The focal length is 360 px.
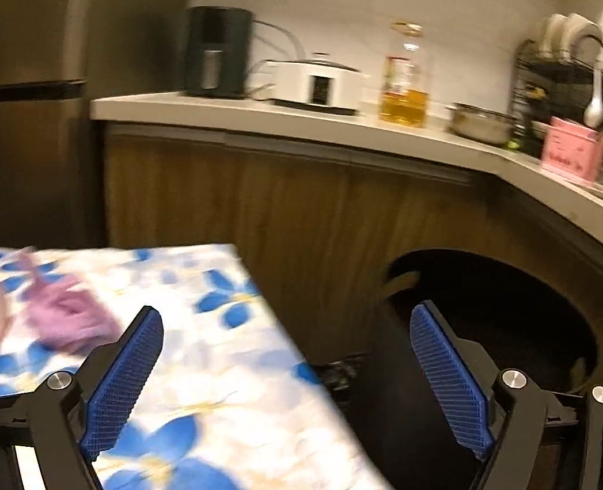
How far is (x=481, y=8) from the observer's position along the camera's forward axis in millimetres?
1002

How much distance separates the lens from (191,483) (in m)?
0.168

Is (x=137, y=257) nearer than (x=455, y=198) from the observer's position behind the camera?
Yes

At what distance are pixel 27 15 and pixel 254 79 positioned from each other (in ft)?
2.596

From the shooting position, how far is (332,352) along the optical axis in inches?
39.14

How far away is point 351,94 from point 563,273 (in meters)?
0.746

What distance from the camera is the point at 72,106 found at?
61.9 centimetres

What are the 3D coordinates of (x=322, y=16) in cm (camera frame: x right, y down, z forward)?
(8.2, -81.4, 106.6)

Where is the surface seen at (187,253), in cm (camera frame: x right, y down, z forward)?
(-15.0, 1.2, 44.7)

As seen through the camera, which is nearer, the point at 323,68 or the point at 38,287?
the point at 38,287

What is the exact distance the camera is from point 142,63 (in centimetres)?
86.8

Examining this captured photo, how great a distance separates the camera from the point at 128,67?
80.0 centimetres

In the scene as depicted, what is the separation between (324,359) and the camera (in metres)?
1.008

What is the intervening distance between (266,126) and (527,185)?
553 millimetres

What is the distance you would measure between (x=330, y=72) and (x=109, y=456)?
95.9 centimetres

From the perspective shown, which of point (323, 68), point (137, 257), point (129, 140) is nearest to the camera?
point (137, 257)

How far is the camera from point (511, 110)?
115.9 cm

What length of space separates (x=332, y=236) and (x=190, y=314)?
1.742ft

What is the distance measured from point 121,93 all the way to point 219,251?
66.4cm

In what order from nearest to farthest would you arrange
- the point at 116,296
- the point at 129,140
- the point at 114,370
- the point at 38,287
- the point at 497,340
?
the point at 114,370, the point at 38,287, the point at 116,296, the point at 497,340, the point at 129,140

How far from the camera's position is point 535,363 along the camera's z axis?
31.1 centimetres

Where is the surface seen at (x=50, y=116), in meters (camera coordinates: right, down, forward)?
(-0.556, -0.274, 0.593)

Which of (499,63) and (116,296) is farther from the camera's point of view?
(499,63)
